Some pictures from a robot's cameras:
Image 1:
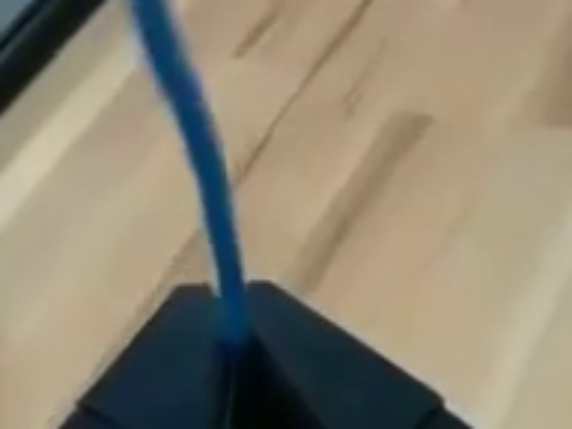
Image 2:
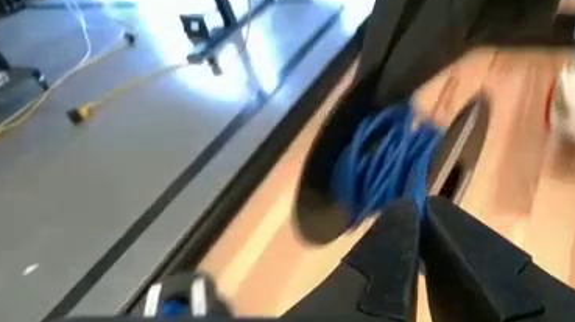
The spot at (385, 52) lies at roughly 15.1 cm from the camera.
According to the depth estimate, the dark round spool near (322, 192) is 15.5 cm from the camera.
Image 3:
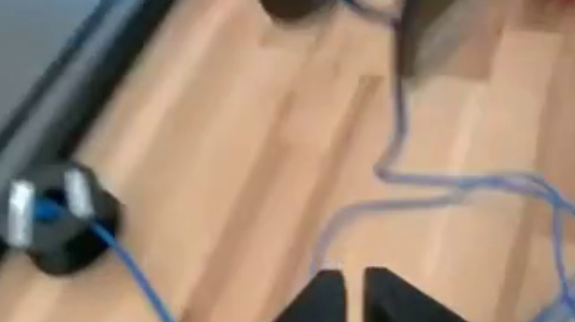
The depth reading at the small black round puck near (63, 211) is 35.4 cm.
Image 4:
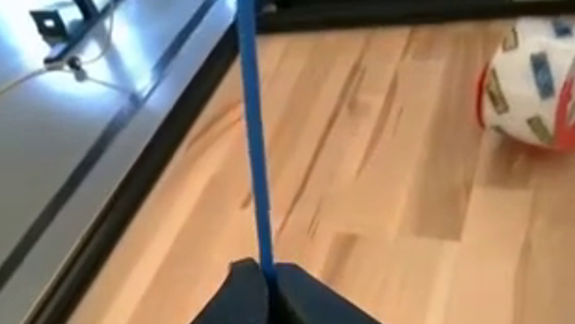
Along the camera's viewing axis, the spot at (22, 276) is 174.5 cm out.
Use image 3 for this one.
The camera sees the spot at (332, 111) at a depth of 39.8 cm.
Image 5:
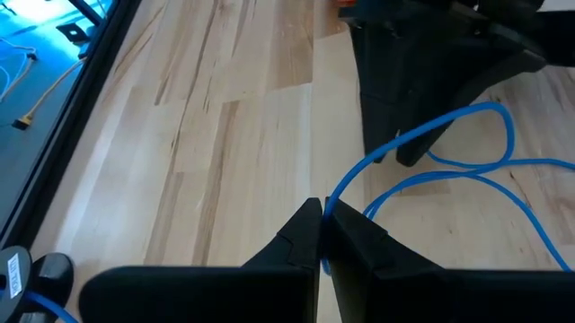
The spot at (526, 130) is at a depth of 17.5 cm.
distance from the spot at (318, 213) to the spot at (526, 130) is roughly 16.4 cm
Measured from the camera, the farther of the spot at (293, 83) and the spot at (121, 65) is the spot at (121, 65).
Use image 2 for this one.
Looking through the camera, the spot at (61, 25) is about 410.4 cm away.
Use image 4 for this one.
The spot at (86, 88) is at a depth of 253.2 cm.
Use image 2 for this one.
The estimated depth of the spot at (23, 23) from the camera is 429.0 cm.
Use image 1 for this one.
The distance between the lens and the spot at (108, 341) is 34.3 cm.
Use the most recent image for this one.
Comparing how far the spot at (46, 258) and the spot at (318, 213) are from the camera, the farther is the spot at (46, 258).
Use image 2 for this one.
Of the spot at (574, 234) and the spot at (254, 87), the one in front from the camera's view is the spot at (574, 234).
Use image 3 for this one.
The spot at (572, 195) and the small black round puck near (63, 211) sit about 29.9 cm from each other.
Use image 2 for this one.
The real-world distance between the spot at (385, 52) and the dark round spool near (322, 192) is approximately 4.7 cm.
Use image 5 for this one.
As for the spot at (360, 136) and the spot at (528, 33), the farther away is the spot at (360, 136).
